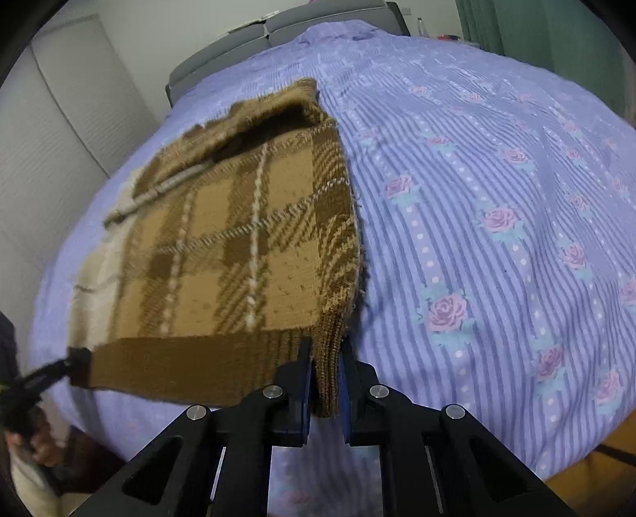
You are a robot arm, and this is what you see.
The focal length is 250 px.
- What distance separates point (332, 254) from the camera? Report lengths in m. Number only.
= 0.129
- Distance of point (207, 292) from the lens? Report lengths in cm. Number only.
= 15.8
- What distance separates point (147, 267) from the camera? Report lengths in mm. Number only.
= 190
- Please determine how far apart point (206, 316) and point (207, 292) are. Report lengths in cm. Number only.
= 1.7
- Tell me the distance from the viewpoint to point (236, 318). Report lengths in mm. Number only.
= 141
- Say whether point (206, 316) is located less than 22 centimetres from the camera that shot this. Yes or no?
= yes
